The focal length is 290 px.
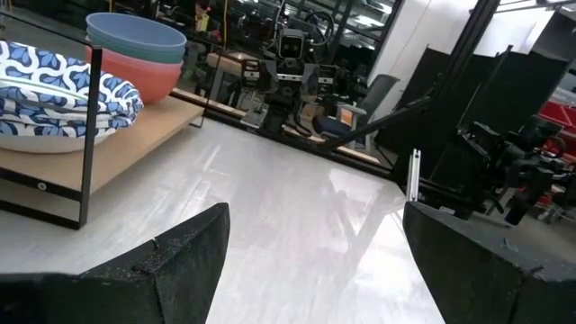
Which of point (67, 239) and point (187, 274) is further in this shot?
point (67, 239)

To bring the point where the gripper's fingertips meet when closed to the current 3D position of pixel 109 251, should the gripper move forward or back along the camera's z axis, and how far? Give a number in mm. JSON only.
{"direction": "forward", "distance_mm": 173}

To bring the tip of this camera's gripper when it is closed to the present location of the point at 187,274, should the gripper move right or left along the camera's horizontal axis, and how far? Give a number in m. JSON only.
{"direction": "left", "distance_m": 0.036}

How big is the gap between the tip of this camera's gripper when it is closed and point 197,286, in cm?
4.9

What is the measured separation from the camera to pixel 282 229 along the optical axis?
1.387ft

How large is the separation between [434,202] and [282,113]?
0.49m

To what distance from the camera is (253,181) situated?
529 millimetres

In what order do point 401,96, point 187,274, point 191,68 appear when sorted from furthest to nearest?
point 401,96, point 191,68, point 187,274

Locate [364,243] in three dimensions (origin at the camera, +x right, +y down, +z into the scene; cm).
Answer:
(11.9, 12.7, 47.2)

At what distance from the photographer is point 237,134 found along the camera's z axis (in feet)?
2.35

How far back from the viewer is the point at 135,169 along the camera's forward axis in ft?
1.39

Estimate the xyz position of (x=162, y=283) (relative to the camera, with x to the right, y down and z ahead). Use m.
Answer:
(-0.027, 0.025, 0.062)

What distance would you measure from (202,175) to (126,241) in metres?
0.19

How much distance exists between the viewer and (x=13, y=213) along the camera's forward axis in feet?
0.92

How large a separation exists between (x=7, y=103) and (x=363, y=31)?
4.13 meters

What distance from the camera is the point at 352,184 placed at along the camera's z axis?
2.261ft

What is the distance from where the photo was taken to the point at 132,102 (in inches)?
13.61

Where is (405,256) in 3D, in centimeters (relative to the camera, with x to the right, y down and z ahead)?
(19.1, 15.2, 48.4)

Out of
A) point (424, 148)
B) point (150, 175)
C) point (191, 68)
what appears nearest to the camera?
point (150, 175)

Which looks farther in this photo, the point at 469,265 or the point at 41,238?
the point at 41,238

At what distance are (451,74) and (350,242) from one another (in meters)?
0.52

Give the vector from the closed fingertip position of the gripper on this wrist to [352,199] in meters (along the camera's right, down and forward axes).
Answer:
(0.120, 0.054, 0.507)

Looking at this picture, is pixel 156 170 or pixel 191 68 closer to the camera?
pixel 156 170

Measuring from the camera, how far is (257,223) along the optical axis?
415 mm

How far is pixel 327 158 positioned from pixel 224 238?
0.71m

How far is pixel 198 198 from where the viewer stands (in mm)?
414

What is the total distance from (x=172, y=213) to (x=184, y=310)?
0.32 metres
